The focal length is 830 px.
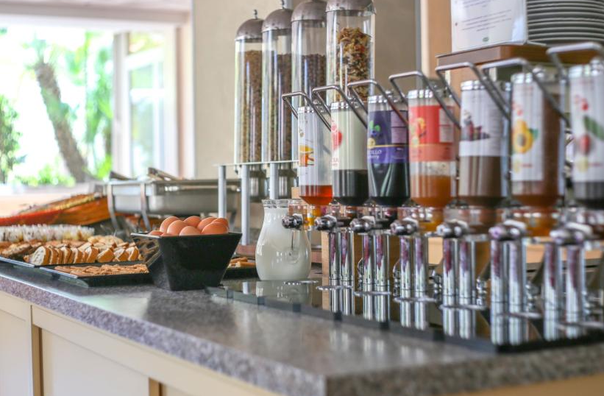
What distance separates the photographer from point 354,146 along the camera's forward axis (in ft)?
4.57

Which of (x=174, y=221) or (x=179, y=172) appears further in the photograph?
(x=179, y=172)

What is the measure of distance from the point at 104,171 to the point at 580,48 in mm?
8850

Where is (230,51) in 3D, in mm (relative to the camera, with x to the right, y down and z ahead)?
(-285, -586, 3323)

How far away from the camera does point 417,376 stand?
33.0 inches

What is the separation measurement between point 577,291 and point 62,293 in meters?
0.95

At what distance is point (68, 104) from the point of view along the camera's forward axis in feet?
29.9

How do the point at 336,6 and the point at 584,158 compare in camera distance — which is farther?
the point at 336,6

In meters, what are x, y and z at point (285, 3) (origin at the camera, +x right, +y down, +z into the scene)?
(-0.06, -0.69, 2.94)

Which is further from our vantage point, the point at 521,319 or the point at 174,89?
the point at 174,89

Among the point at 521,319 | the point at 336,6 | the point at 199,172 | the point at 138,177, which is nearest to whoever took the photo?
the point at 521,319

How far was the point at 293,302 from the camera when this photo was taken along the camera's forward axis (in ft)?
4.14

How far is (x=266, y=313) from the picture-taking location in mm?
1236

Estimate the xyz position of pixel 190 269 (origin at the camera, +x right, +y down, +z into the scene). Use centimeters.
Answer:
(-21, 13, 153)

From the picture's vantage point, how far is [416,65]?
10.3ft

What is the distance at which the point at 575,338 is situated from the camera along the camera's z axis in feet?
3.11

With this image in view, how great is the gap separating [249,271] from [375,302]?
60 centimetres

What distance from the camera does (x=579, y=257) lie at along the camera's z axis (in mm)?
1003

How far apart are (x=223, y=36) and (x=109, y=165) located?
6406 mm

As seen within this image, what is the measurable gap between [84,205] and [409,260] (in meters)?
2.03

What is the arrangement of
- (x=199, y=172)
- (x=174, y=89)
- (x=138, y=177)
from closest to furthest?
(x=138, y=177), (x=199, y=172), (x=174, y=89)

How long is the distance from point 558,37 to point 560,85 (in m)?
0.57

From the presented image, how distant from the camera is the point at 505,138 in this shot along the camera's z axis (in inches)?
43.9
